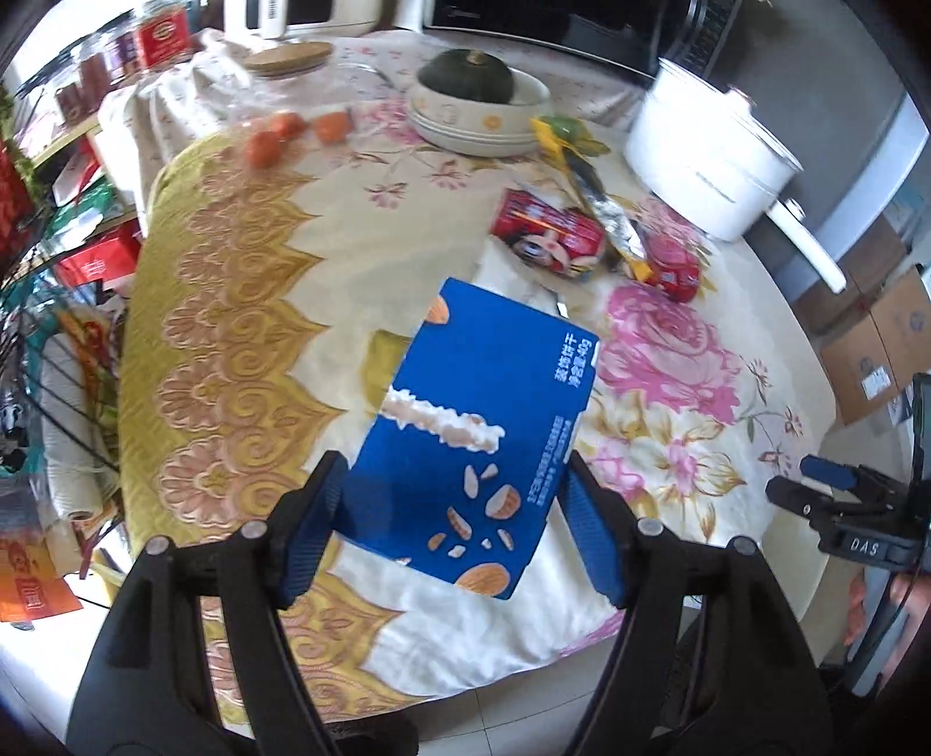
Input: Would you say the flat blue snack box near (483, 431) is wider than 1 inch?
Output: Yes.
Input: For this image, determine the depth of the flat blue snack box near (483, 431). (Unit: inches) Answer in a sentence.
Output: Relative to the camera, the flat blue snack box near (483, 431) sits at a depth of 4.0 inches.
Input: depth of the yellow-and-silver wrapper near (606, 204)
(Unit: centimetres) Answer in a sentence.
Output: From where the picture was taken, the yellow-and-silver wrapper near (606, 204) is about 24.8 centimetres away.
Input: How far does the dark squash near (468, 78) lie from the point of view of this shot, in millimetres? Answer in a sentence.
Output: The dark squash near (468, 78) is at a depth of 265 millimetres.
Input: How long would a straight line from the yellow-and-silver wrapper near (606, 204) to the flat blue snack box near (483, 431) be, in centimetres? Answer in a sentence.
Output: The 3D distance between the yellow-and-silver wrapper near (606, 204) and the flat blue snack box near (483, 431) comes to 23.9 centimetres.
